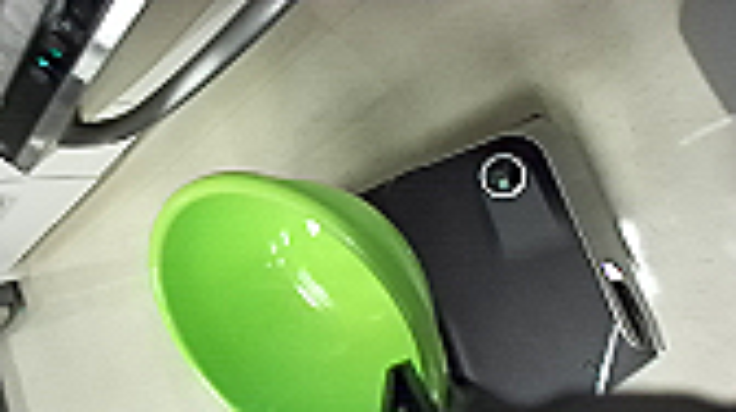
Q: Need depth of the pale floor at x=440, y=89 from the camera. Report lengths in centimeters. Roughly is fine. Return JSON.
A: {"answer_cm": 81}
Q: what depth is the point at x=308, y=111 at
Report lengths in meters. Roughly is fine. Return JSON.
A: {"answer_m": 0.99}
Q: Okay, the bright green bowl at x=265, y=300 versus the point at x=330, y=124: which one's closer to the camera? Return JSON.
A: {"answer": "bright green bowl at x=265, y=300"}
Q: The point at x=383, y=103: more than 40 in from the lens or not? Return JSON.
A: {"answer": false}
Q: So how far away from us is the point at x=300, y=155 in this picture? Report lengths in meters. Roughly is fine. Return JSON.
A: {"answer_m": 1.02}
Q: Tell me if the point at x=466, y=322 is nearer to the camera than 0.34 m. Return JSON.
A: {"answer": false}
